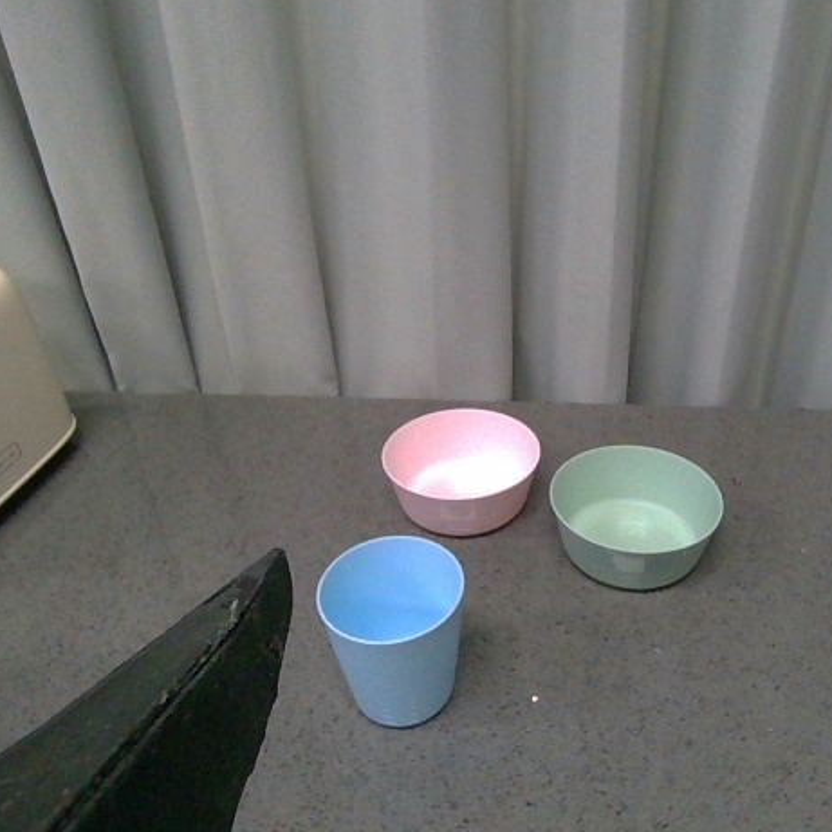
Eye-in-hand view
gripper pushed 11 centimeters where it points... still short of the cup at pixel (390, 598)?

yes

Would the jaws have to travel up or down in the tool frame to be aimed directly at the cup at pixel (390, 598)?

down

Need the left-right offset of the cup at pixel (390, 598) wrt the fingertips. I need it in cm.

left 8.0

